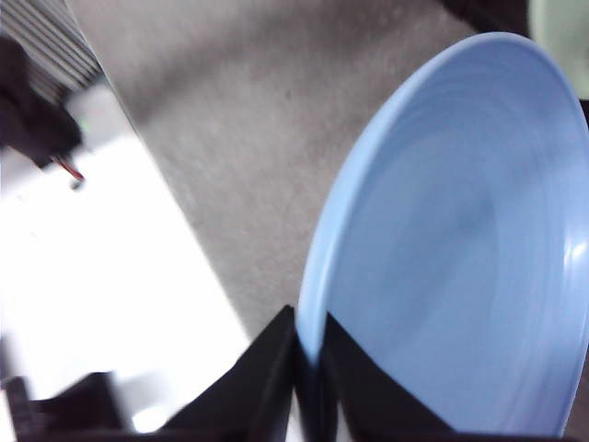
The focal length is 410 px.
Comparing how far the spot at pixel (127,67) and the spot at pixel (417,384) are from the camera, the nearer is the spot at pixel (417,384).
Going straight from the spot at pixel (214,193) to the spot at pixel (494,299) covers 274 millimeters.
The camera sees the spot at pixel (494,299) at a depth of 192 millimeters.
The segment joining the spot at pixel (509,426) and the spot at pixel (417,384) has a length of 61 millimeters.
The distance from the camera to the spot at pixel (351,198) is 108 millimeters.
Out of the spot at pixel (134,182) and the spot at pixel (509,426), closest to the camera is the spot at pixel (509,426).
